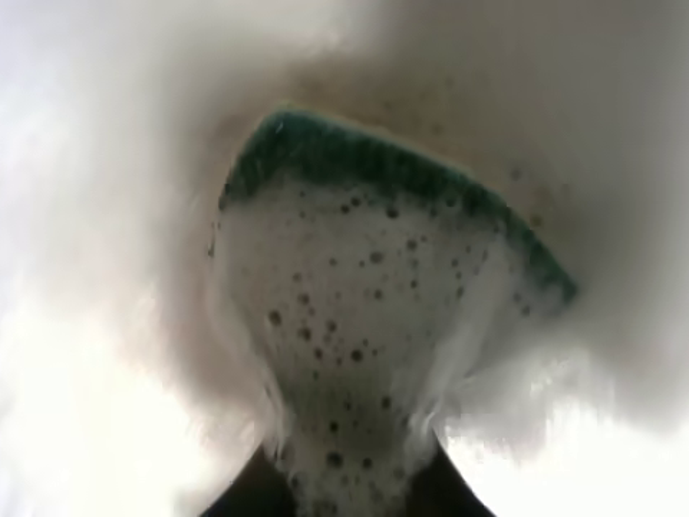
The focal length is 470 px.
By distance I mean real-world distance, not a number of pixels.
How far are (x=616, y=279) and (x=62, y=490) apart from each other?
0.404ft

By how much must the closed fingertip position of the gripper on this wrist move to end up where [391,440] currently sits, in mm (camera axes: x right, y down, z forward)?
(7, -6, -23)

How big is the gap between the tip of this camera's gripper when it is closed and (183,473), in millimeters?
36

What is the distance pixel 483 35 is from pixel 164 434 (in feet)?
0.314

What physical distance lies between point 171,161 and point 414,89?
43 millimetres

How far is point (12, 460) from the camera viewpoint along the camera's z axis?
0.337 ft

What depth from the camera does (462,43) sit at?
74mm

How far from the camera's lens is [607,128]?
0.244ft

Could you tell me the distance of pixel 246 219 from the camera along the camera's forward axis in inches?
3.07

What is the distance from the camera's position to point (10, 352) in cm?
9.5

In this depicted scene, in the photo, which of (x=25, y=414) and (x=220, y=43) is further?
(x=25, y=414)

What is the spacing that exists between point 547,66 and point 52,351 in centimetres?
10.6

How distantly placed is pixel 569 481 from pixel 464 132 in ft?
0.237

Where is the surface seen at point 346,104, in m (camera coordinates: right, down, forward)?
(0.000, -0.026, 0.079)

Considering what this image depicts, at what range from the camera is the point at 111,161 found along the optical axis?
0.269 ft

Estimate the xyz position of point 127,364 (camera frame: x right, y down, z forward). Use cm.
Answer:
(-4.3, 2.1, 9.3)

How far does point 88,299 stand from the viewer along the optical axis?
0.295ft

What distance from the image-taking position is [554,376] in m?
0.088

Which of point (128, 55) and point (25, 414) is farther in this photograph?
point (25, 414)

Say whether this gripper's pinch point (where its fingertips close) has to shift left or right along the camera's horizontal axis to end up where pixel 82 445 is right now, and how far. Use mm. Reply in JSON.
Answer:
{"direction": "left", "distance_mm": 56}

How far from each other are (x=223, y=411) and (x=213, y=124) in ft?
0.182

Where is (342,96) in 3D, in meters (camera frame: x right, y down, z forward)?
(0.000, -0.027, 0.078)

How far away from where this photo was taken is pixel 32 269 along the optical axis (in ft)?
0.293
